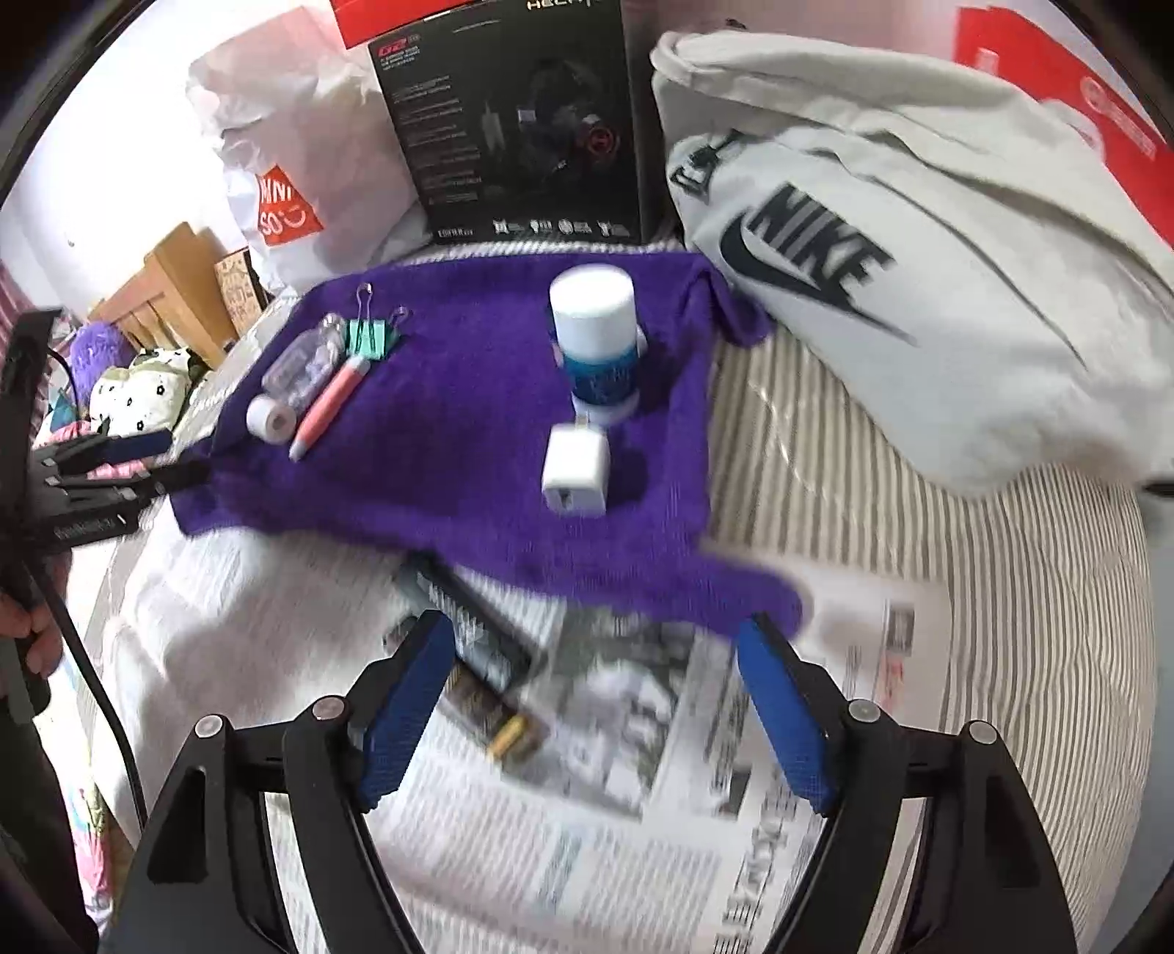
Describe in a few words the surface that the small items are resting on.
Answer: A purple cloth and newspaper on striped fabric
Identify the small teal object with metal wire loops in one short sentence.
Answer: It is a binder clip.
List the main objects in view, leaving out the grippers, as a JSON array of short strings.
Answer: ["white Miniso bag", "black headset box", "Nike bag", "purple cloth", "clear bottle with white cap", "pink pen", "teal binder clip", "white and blue bottle", "white charger plug", "dark tube", "brown and yellow tube", "newspaper"]
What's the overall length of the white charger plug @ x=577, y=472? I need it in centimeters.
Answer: In real life, the white charger plug @ x=577, y=472 is about 4.2 centimeters long.
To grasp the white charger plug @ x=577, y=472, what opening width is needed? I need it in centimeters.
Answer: Width-wise, the white charger plug @ x=577, y=472 comes in at 2.8 centimeters.
